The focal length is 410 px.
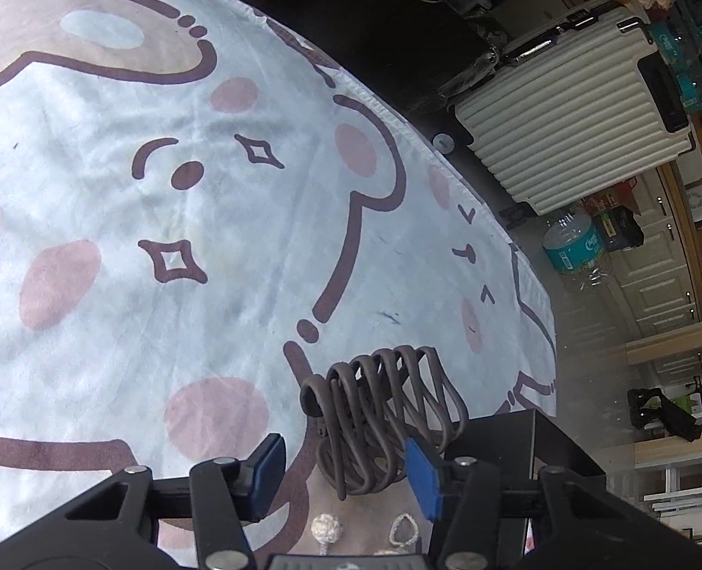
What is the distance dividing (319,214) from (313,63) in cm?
16.1

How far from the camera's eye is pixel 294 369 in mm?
208

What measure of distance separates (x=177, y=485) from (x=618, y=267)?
6.528ft

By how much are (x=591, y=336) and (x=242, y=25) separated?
1.389 meters

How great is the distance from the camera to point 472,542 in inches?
2.34

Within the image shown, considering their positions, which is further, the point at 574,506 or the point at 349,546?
the point at 349,546

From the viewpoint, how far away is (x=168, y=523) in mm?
136

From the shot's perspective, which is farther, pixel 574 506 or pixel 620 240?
pixel 620 240

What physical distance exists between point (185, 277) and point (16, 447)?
0.112 m

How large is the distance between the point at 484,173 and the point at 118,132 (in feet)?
2.945

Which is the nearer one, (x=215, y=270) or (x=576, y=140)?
(x=215, y=270)

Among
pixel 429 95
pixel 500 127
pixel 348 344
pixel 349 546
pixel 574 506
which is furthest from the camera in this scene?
pixel 500 127

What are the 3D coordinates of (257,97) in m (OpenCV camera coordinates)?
(-0.066, -0.138, 0.267)

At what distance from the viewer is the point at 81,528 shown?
0.176 ft

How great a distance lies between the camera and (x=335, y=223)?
0.272 metres

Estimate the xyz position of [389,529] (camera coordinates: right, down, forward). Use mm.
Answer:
(24, 144, 210)

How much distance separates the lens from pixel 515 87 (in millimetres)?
692

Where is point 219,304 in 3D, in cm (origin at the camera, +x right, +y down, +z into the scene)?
(-6.5, 0.9, 19.3)

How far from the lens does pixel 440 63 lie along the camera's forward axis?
0.641 meters

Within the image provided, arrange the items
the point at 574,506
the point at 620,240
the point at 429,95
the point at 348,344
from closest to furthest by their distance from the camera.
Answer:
the point at 574,506 < the point at 348,344 < the point at 429,95 < the point at 620,240

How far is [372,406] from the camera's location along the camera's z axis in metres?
0.181

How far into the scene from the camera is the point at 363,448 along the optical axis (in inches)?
6.51

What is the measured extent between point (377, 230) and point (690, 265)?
194.9 cm
